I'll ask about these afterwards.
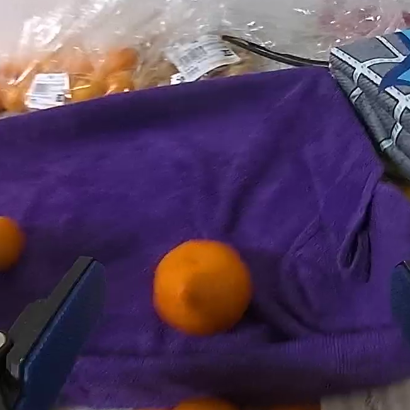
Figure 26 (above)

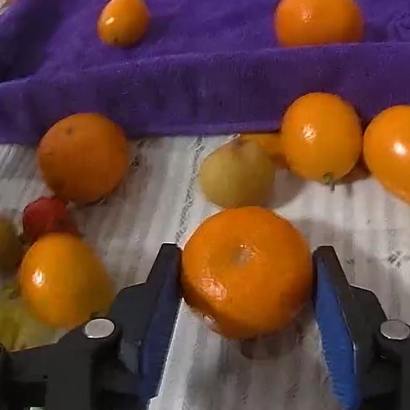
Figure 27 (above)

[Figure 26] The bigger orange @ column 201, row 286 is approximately 4 cm in width.
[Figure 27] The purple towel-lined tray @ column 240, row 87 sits 15 cm from the camera.
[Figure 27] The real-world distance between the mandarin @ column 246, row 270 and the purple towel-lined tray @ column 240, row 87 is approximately 8 cm.
